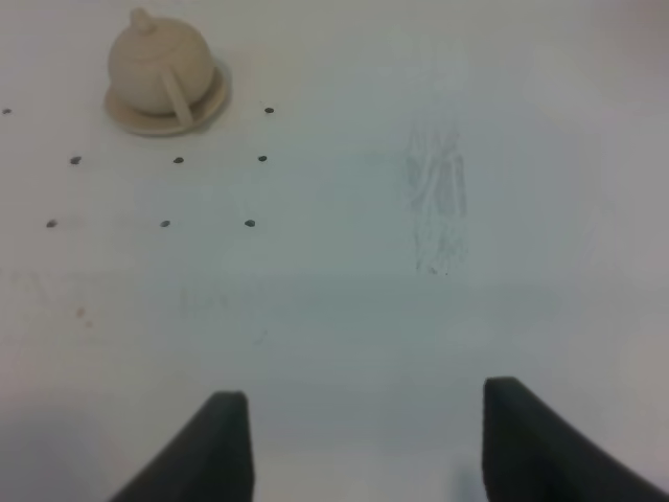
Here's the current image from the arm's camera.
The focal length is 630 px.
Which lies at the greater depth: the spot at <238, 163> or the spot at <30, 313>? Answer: spot at <238, 163>
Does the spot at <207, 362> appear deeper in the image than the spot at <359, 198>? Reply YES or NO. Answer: NO
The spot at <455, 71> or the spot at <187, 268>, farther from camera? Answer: spot at <455, 71>
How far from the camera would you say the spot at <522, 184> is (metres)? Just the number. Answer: 0.499
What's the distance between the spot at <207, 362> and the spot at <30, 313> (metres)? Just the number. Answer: 0.131
